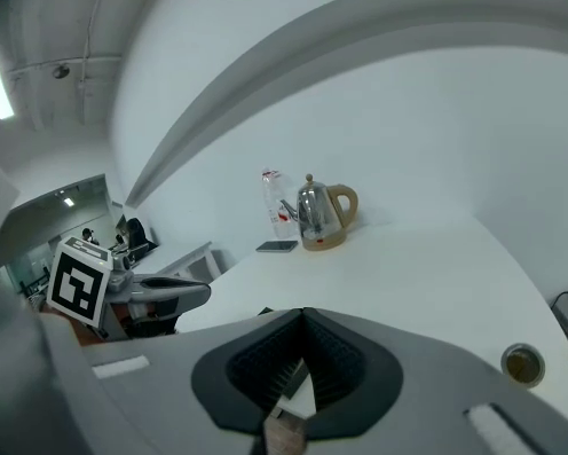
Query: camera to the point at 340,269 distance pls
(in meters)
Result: 0.401 m
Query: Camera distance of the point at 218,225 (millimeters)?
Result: 1167 mm
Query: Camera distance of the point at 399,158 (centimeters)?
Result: 46.0 cm
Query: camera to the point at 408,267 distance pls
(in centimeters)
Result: 30.6 cm
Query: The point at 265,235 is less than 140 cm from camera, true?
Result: yes
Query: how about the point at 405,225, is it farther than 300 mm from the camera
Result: yes
